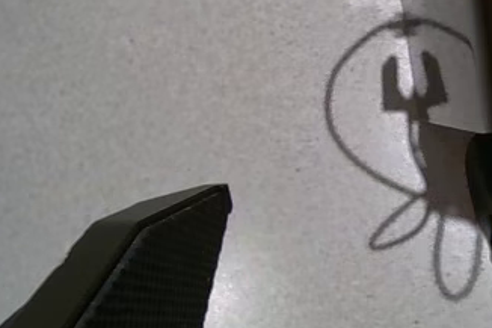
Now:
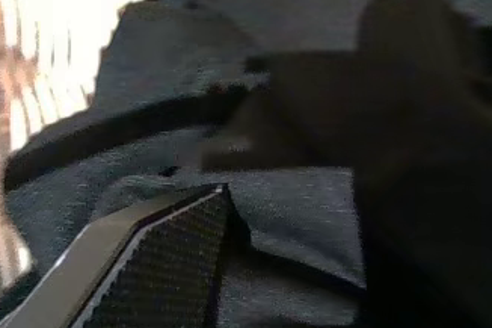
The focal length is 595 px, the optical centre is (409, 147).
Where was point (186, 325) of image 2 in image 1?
on the gripper
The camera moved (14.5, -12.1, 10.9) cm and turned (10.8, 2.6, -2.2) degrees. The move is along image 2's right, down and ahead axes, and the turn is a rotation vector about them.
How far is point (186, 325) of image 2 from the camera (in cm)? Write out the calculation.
Match in image 1: it moves with the camera, so can't triangulate
Depth by eye ≈ 9.1 cm
